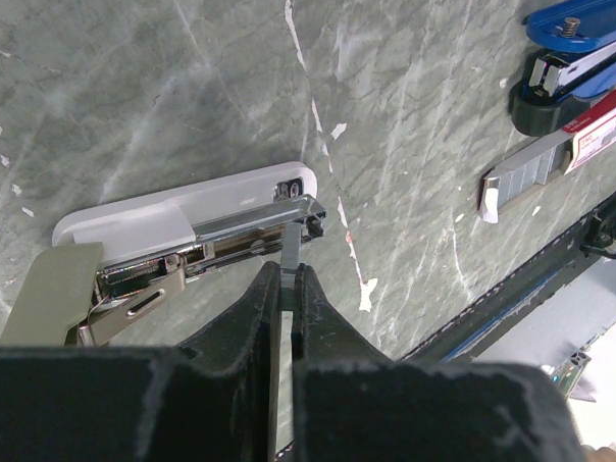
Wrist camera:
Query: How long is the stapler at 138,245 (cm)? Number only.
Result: 11.9
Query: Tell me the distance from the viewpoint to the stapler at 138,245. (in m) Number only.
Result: 0.147
